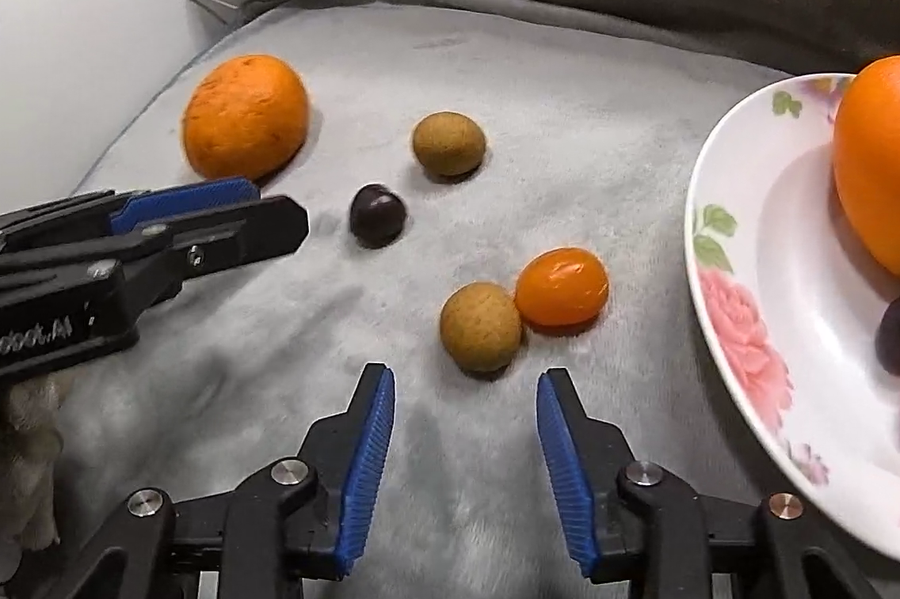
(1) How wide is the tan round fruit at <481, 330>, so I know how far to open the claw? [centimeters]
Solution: about 2.4cm
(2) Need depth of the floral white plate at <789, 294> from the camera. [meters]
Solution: about 0.128m
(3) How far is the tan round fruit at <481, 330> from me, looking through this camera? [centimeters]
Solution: about 13.8cm
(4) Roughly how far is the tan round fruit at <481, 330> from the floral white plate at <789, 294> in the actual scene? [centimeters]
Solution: about 9.8cm
